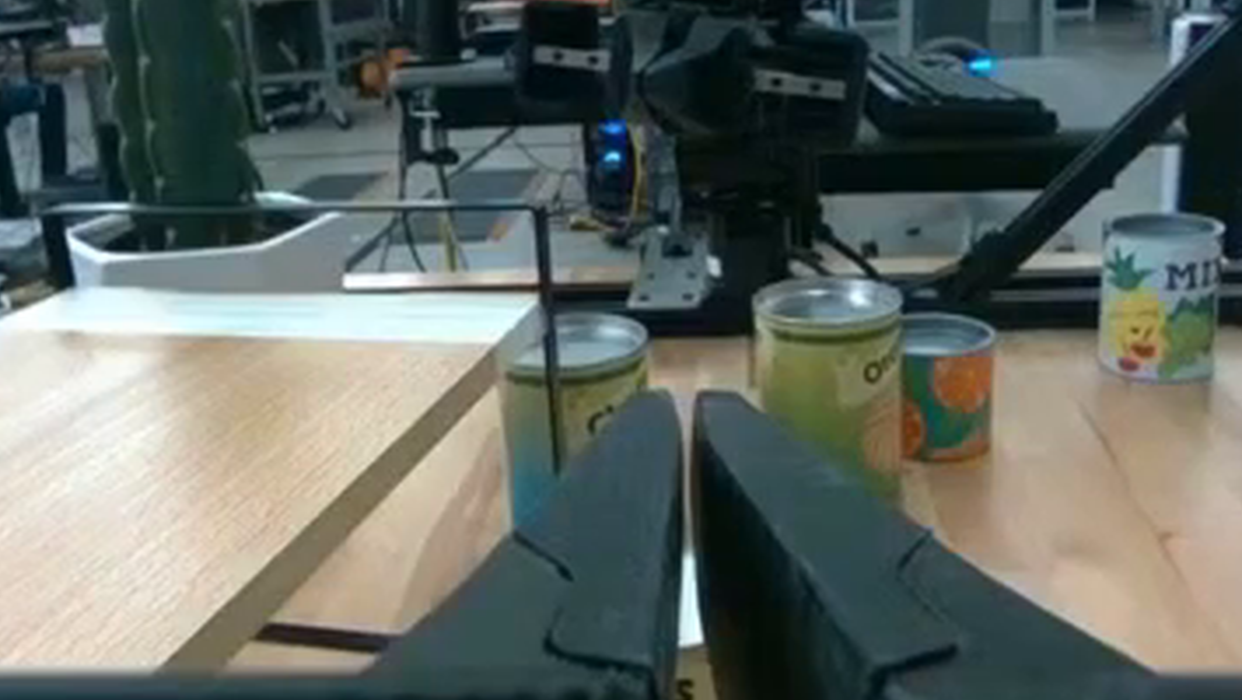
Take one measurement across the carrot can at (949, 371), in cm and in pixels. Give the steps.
True span ~ 7.4 cm
Edge pixels: (949, 316), (949, 460)
Apparent span = 460 - 316 = 144 px
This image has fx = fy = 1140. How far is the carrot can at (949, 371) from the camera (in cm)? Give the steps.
Distance from the camera = focal length * true span / apparent span = 1140 * 7.4 / 144 = 58.6 cm
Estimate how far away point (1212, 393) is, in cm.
62.2
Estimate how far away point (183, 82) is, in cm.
53.6
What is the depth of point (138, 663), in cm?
19.6
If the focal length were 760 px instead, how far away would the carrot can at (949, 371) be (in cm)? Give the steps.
Distance from the camera = focal length * true span / apparent span = 760 * 7.4 / 144 = 39.1 cm
